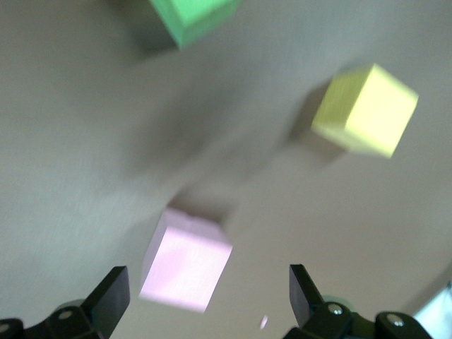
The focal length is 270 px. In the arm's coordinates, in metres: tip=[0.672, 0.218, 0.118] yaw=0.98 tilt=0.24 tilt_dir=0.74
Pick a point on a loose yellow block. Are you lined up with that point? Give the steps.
Loose yellow block: at (366, 111)
Going straight down, the gripper lands at: (188, 208)
Gap right in the picture ≈ 0.161 m
Gap up in the picture ≈ 0.097 m
Picture right, in the arm's axes = (cos(yaw), sin(yaw)) = (cos(0.98), sin(0.98)) = (0.557, 0.830)
Picture up, in the arm's axes = (-sin(yaw), cos(yaw)) = (-0.830, 0.557)
Move = gap right × picture right + gap up × picture up = 0.161 × (0.557, 0.830) + 0.097 × (-0.830, 0.557) = (0.009, 0.188) m
Target = tip + move = (0.672, 0.218) + (0.009, 0.188) = (0.681, 0.406) m
Distance to move = √(0.009² + 0.188²) = 0.188 m
Lined up (within 0.02 m)? 0.188 ≥ 0.02, so no
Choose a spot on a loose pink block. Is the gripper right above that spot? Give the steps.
Loose pink block: at (184, 260)
Going straight down, the gripper lands at: (188, 208)
Gap right in the picture ≈ -0.010 m
Gap up in the picture ≈ -0.025 m
Picture right, in the arm's axes = (cos(yaw), sin(yaw)) = (cos(0.98), sin(0.98)) = (0.557, 0.830)
Picture up, in the arm's axes = (-sin(yaw), cos(yaw)) = (-0.830, 0.557)
Move = gap right × picture right + gap up × picture up = -0.010 × (0.557, 0.830) + (-0.025) × (-0.830, 0.557) = (0.015, -0.022) m
Target = tip + move = (0.672, 0.218) + (0.015, -0.022) = (0.687, 0.196) m
Distance to move = √(0.015² + (-0.022)²) = 0.027 m
Lined up (within 0.02 m)? 0.027 ≥ 0.02, so no
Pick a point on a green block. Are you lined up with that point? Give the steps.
Green block: at (194, 16)
Going straight down, the gripper lands at: (188, 208)
Gap right in the picture ≈ 0.004 m
Gap up in the picture ≈ 0.164 m
Picture right, in the arm's axes = (cos(yaw), sin(yaw)) = (cos(0.98), sin(0.98)) = (0.557, 0.830)
Picture up, in the arm's axes = (-sin(yaw), cos(yaw)) = (-0.830, 0.557)
Move = gap right × picture right + gap up × picture up = 0.004 × (0.557, 0.830) + 0.164 × (-0.830, 0.557) = (-0.134, 0.095) m
Target = tip + move = (0.672, 0.218) + (-0.134, 0.095) = (0.538, 0.313) m
Distance to move = √((-0.134)² + 0.095²) = 0.164 m
Lined up (within 0.02 m)? 0.164 ≥ 0.02, so no
